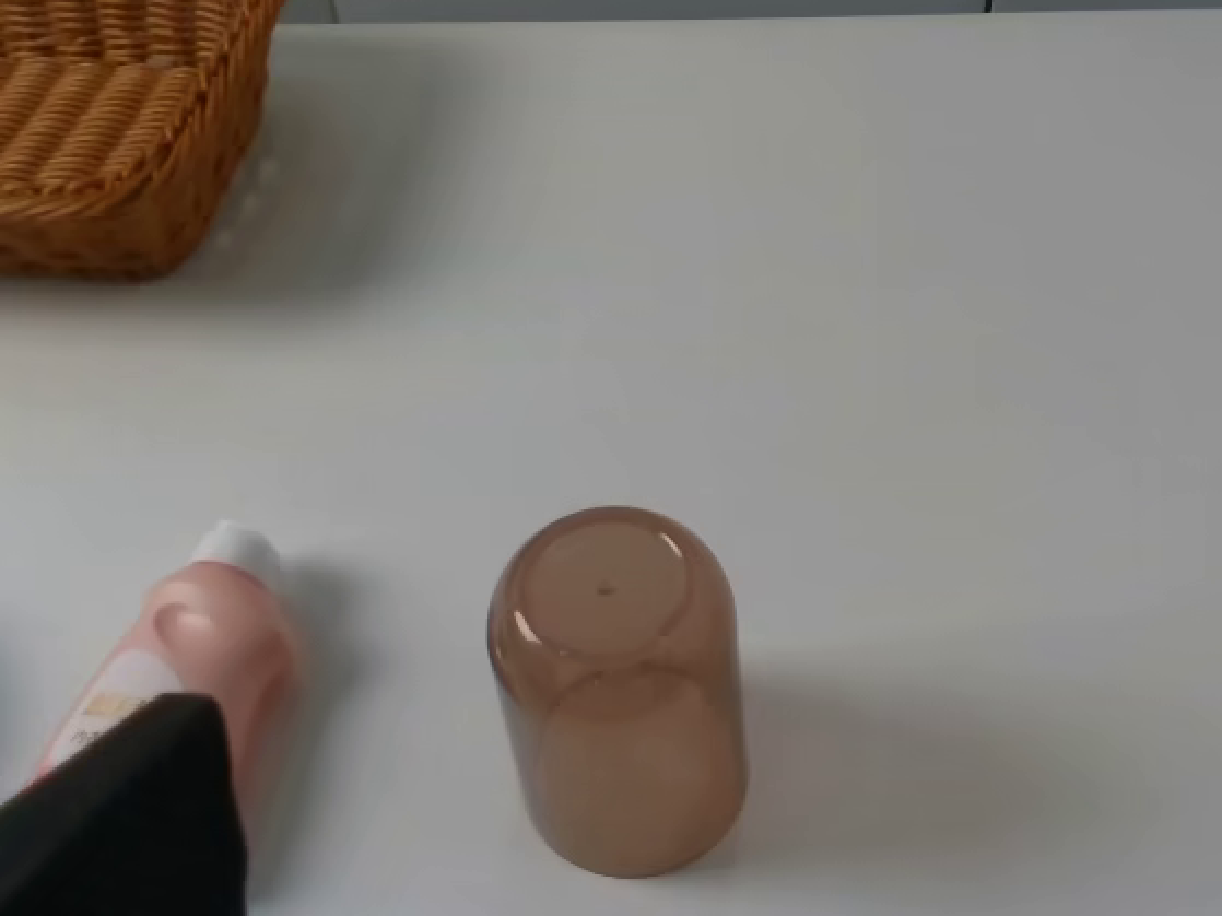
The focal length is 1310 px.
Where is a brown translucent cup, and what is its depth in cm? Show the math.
Location: (617, 687)
Edges: (501, 703), (739, 682)
Span in pixels = √((739 − 501)² + (703 − 682)²) = 239 px
Real span ≈ 6.0 cm
Distance = focal length × real span ÷ span in pixels = 1310 × 6.0 ÷ 239 = 32.9 cm
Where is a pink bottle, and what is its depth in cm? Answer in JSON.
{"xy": [178, 665], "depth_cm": 37.6}
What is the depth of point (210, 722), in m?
0.11
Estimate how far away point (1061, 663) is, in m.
0.41
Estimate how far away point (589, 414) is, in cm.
48.6
